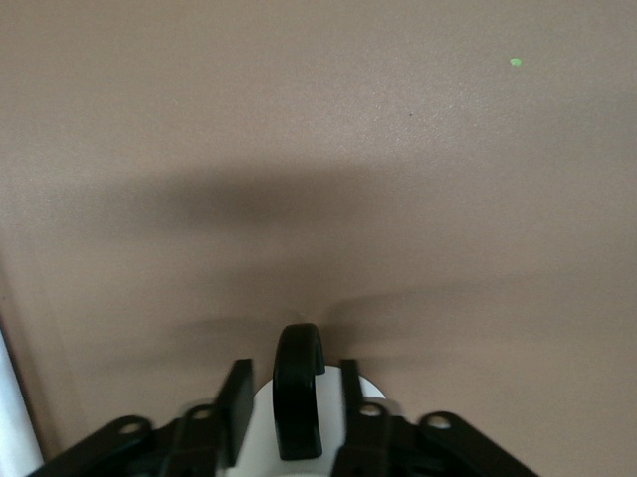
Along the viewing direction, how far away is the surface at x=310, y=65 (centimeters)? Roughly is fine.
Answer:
18
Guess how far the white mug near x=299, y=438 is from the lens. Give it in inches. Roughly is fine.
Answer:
6
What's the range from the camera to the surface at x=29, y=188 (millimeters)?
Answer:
200
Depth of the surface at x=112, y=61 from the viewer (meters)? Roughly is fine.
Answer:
0.19
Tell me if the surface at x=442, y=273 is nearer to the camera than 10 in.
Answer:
Yes.
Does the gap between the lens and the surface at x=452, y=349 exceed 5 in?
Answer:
Yes.
